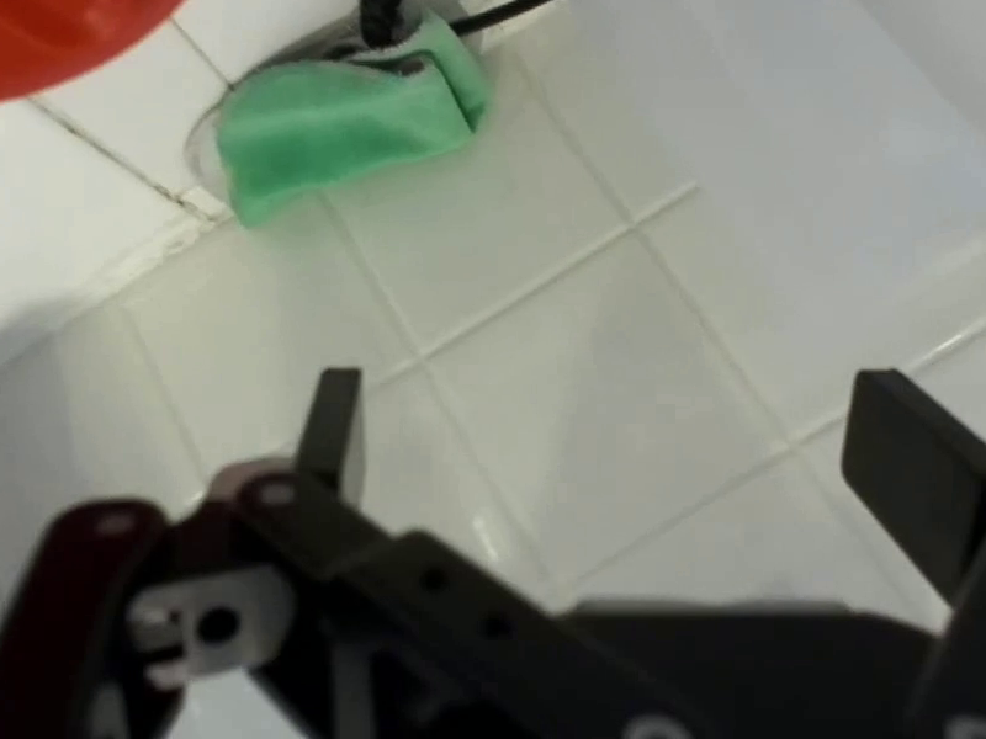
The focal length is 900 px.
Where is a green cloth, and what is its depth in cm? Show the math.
Pixel: (325, 121)
Opposite edges: (222, 161), (479, 63)
Size in pixels = √((479 - 222)² + (161 - 63)²) = 275 px
Physical size ≈ 11.3 cm
Distance from the camera = focal length × physical size / size in pixels = 900 × 11.3 / 275 = 37.0 cm
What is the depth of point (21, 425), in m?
0.422
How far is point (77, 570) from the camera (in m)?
0.099
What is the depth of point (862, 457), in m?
0.156
